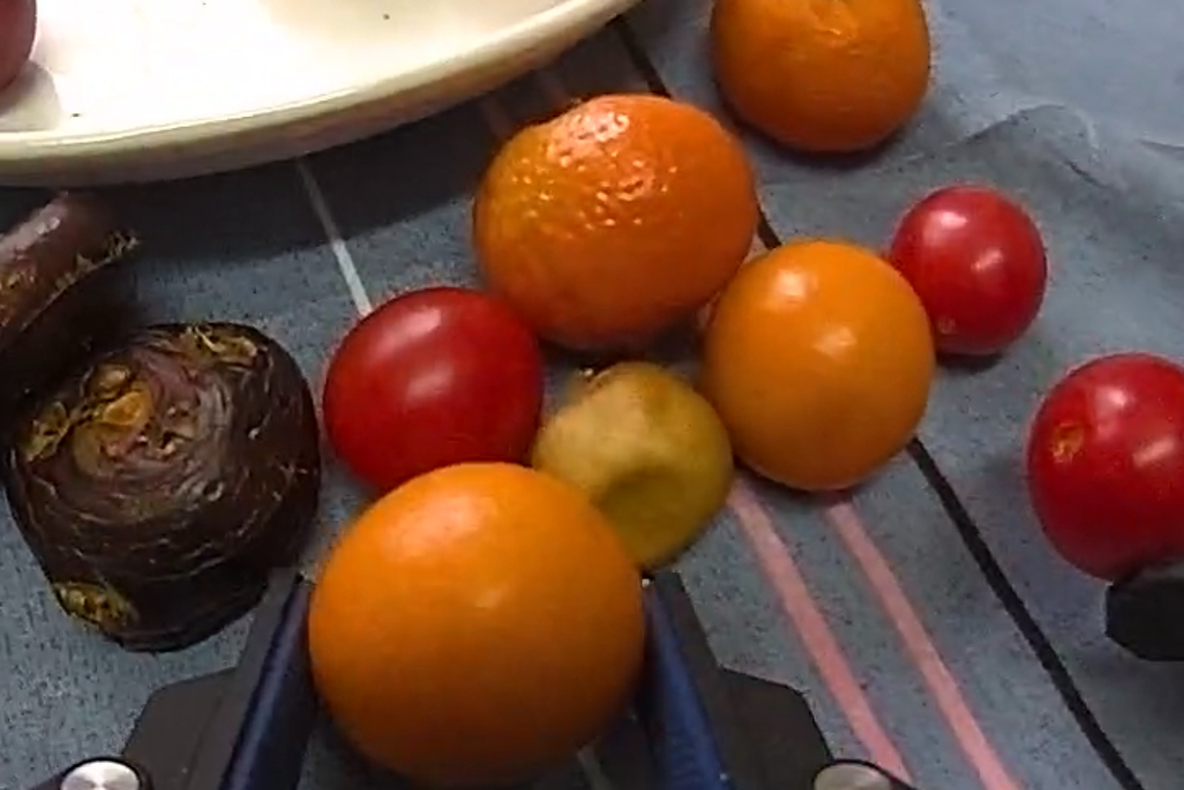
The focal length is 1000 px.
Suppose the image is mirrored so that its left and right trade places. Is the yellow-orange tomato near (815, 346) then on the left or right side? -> Left
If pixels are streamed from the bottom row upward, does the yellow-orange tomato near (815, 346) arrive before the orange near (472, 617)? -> No
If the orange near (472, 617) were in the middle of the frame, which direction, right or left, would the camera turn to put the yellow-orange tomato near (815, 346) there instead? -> Right
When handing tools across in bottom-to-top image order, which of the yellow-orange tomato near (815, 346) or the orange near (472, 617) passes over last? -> The yellow-orange tomato
